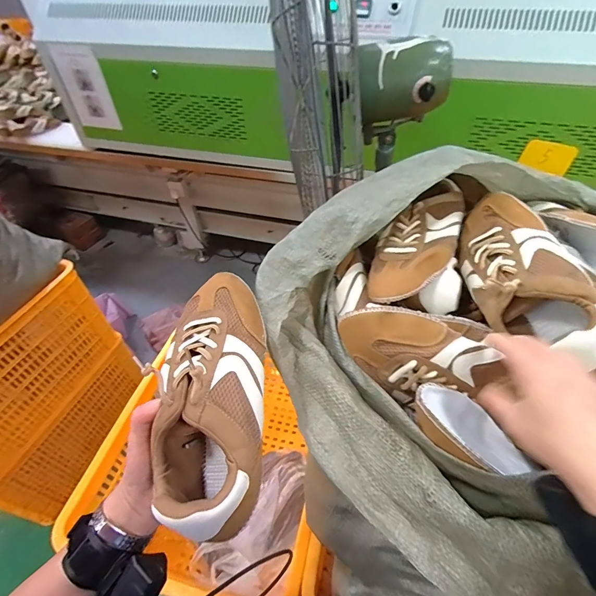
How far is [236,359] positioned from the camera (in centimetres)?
32.4

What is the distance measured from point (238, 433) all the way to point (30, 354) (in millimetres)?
960

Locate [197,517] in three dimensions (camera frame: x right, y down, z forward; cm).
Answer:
(-7.4, 16.1, 24.8)

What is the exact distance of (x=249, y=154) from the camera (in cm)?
142.4

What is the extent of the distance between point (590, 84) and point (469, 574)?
4.084 ft

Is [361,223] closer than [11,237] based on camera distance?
Yes

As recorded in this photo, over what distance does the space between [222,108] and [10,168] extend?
3.546ft

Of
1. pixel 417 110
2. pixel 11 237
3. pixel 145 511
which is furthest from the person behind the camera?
pixel 11 237

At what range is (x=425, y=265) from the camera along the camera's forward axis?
0.410 m

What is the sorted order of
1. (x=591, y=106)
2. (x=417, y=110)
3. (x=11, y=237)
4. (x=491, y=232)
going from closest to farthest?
(x=491, y=232) < (x=417, y=110) < (x=11, y=237) < (x=591, y=106)

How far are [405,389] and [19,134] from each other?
5.903 ft

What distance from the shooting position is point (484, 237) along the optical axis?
42.5 centimetres

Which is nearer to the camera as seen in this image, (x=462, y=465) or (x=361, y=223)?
(x=462, y=465)

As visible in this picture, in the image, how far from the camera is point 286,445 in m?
0.992

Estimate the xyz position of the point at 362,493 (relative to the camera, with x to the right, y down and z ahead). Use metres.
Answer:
(0.059, 0.179, 0.310)

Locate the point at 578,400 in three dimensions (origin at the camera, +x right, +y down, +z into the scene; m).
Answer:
(0.195, 0.071, 0.234)

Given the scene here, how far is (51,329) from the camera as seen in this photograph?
0.979 meters

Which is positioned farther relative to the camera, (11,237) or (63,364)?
(63,364)

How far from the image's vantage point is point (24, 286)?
0.855 meters

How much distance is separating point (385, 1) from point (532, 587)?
1.327 meters

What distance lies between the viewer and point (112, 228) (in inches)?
81.56

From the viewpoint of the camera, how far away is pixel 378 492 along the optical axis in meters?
0.304

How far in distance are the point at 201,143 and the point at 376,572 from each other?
1476mm
